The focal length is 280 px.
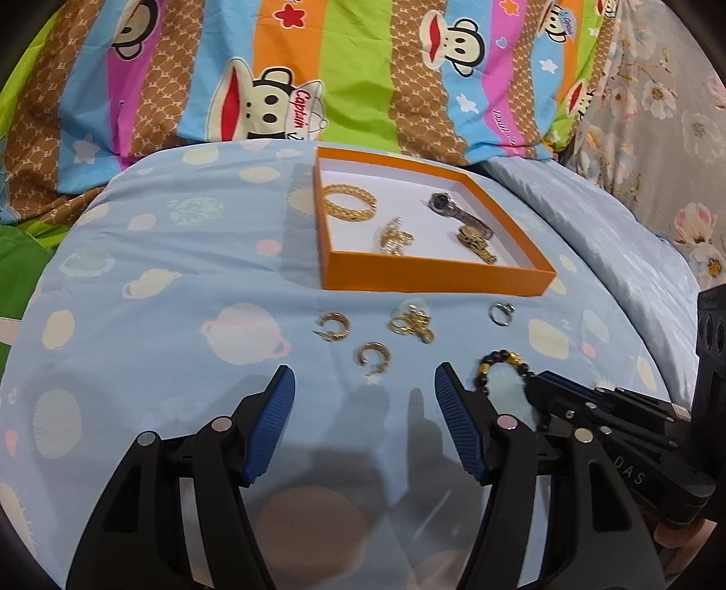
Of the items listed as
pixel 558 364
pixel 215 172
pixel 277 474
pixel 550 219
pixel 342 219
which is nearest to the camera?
pixel 277 474

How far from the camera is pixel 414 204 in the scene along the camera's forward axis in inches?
11.67

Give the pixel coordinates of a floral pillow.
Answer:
[671, 113]

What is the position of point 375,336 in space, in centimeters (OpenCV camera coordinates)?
(0.7, 2.5, 16.3)

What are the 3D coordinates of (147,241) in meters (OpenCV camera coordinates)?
(-0.173, -0.043, 0.173)

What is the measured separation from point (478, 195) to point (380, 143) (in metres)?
0.245

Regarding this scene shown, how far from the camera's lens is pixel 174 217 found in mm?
198

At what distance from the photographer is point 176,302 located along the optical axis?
0.477ft

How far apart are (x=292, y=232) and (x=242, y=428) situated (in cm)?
16.9

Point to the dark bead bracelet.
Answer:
(499, 363)

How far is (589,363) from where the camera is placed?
0.183 metres

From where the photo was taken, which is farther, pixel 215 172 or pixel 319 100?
pixel 319 100

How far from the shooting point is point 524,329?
0.195 m

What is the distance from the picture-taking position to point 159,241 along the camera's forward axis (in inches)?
6.92

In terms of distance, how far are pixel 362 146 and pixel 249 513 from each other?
523 millimetres

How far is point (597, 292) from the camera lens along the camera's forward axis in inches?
11.01

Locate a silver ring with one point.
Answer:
(501, 313)

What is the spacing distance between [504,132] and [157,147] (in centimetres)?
76.7

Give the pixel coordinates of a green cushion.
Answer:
[18,258]

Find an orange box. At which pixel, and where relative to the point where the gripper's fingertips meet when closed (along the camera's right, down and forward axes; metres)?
[435,274], offset (0.049, -0.048, 0.052)

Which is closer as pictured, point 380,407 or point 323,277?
point 380,407

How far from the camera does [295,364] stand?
0.140m
